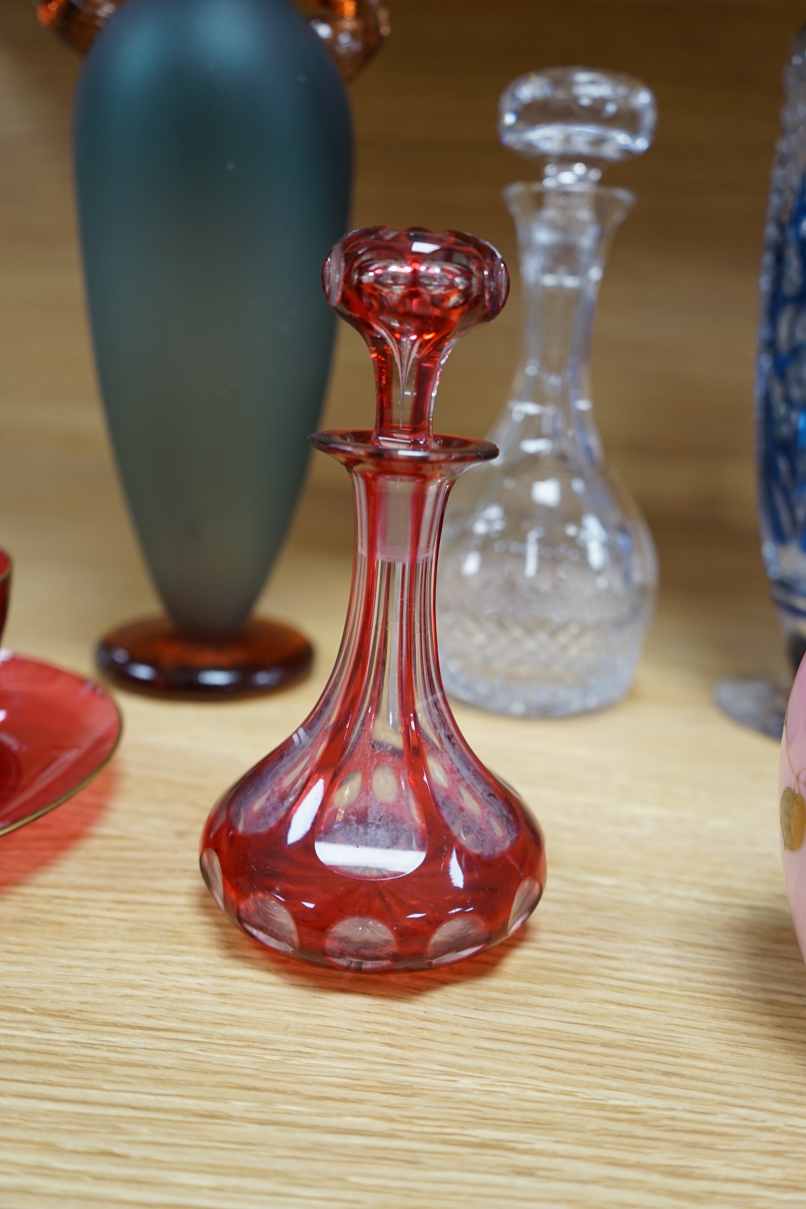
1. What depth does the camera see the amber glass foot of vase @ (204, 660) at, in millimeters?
672 mm
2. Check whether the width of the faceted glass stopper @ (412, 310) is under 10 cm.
yep
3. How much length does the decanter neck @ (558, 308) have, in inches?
4 in
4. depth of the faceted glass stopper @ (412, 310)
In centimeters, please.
45 cm
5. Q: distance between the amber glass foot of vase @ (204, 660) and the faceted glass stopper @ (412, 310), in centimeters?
26 cm
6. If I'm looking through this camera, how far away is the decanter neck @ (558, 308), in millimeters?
655 mm
